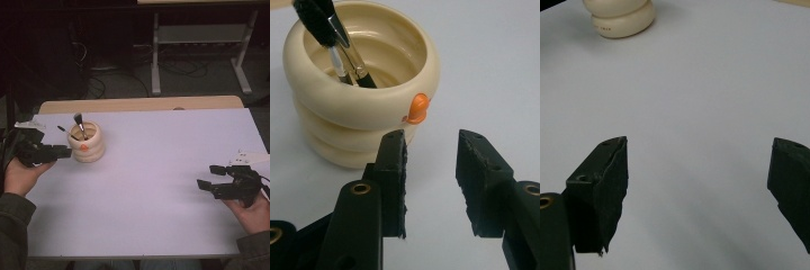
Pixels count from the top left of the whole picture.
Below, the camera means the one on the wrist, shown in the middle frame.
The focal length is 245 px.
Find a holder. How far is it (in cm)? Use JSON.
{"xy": [358, 96], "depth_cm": 13.7}
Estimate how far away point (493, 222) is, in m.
0.077
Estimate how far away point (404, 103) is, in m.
0.145
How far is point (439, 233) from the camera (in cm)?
20.8
